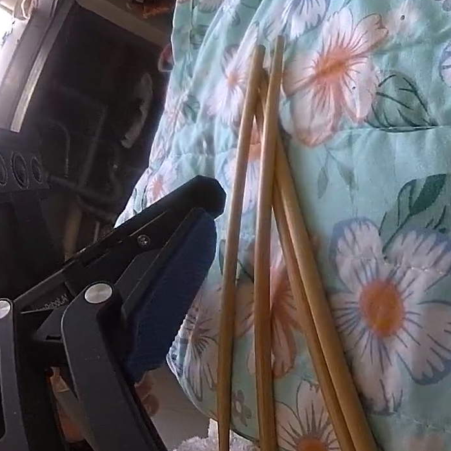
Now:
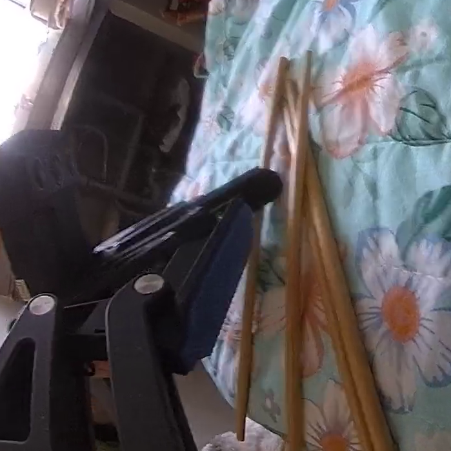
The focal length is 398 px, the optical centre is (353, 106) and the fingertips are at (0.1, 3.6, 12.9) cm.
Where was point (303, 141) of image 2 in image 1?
[273, 129]
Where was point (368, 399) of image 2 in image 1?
[347, 400]
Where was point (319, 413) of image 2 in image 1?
[293, 417]
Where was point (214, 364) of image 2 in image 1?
[179, 365]
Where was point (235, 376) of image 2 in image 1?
[202, 378]
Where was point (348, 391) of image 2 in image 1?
[325, 392]
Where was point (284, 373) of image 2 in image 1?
[254, 374]
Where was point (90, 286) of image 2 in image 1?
[46, 292]
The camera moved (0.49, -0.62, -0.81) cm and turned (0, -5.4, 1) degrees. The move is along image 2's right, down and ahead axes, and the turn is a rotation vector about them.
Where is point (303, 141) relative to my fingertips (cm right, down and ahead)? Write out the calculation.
Same point in image 1: (273, 129)
Lens distortion: small
With the camera's turn undone = (273, 129) rotated by (0, 5.4, -1) degrees = (312, 130)
Shift in y = 130 - 141 = -11 px
Pixels from centre = 130 - 106 = 24 px
Depth = (focal length · move down - pixels from centre · move ahead) / shift = (398 · (-0.62) - 24 · (-0.81)) / (-11) = (-246.76 - (-19.44)) / (-11) = -227.32 / (-11) = 20.7 cm
Right of the camera = (x - centre x) · depth / focal length = (303 - 353) · 20.7 / 398 = -2.6 cm
Down from the camera = (y - centre y) · depth / focal length = (141 - 106) · 20.7 / 398 = 1.8 cm
From the fingertips = (right, down, depth) - fingertips = (-2.6, 1.8, 20.7) - (0.1, 3.6, 12.9) = (-2.7, -1.8, 7.8) cm
Between the fingers? no
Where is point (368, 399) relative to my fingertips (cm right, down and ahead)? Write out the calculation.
Same point in image 1: (347, 400)
Lens distortion: too large to triangulate
Depth by eye ≈ 11.4 cm
Right of the camera ≈ 0.5 cm
Down from the camera ≈ 10.5 cm
From the fingertips = (right, down, depth) - fingertips = (0.5, 10.5, 11.4) - (0.1, 3.6, 12.9) = (0.4, 6.9, -1.5) cm
Between the fingers? no
